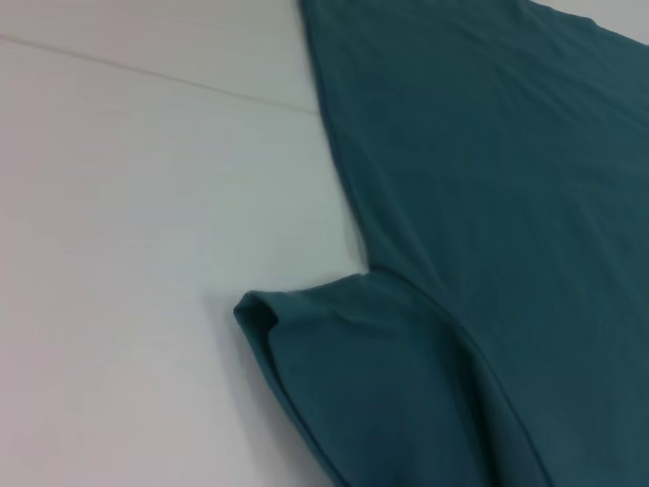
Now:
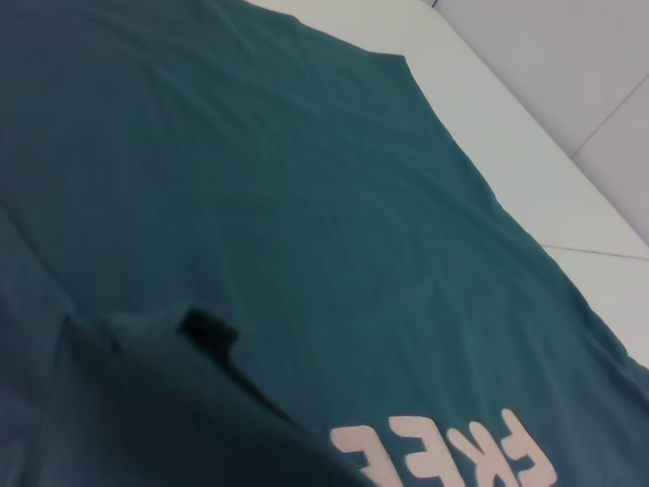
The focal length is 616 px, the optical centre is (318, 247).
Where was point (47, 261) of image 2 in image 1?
[477, 202]
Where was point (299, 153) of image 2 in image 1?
[624, 138]
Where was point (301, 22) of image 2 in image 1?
[597, 25]
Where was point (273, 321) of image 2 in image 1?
[638, 268]
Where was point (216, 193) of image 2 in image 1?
[570, 165]
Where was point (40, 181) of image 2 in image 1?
[455, 147]
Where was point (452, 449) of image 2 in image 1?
out of view
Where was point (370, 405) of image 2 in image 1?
out of view
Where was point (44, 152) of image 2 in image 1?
[452, 127]
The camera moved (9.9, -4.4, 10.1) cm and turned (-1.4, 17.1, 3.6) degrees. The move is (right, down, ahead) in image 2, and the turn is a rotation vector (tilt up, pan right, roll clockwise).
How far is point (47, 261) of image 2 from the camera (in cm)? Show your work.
In image 1: (477, 202)
Lens distortion: small
Corrected for the turn = (477, 202) rotated by (1.4, -17.1, -3.6) degrees = (286, 184)
Shift in x = 286 - 47 = 239 px
Pixels from centre = 286 - 318 = -32 px
Depth = (focal length * move right - pixels from centre * move ahead) / shift = (616 * 9.9 - (-32) * 10.1) / 239 = (6098.4 - (-323.2)) / 239 = 6421.6 / 239 = 26.9 cm
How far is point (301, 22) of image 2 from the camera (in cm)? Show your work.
In image 1: (597, 25)
Lens distortion: small
Corrected for the turn = (597, 25) rotated by (1.4, -17.1, -3.6) degrees = (385, 16)
Shift in x = 385 - 301 = 84 px
Pixels from centre = 385 - 318 = 67 px
Depth = (focal length * move right - pixels from centre * move ahead) / shift = (616 * 9.9 - 67 * 10.1) / 84 = (6098.4 - 676.7) / 84 = 5421.7 / 84 = 64.5 cm
